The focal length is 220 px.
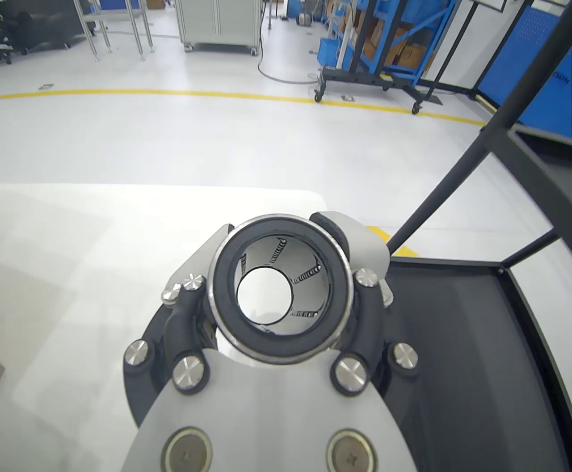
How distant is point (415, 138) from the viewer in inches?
66.63

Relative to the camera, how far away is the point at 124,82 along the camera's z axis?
6.783 feet

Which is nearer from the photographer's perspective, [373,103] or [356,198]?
[356,198]

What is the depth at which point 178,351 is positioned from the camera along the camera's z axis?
6.5 cm

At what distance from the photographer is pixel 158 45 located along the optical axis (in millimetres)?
2805

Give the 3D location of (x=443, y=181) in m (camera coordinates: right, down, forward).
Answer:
(0.258, -0.074, 0.318)

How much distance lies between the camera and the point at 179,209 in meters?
0.30

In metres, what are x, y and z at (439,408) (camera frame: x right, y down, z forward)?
(0.292, 0.323, 0.348)

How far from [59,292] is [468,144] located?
8.212 ft

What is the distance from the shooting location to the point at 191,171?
1328mm

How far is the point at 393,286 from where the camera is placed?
0.50 metres

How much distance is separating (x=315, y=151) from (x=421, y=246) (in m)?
0.91

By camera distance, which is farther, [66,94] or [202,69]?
[202,69]

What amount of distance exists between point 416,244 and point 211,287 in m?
1.26

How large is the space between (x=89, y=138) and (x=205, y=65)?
5.534 feet

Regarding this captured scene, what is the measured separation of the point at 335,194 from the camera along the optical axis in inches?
49.90
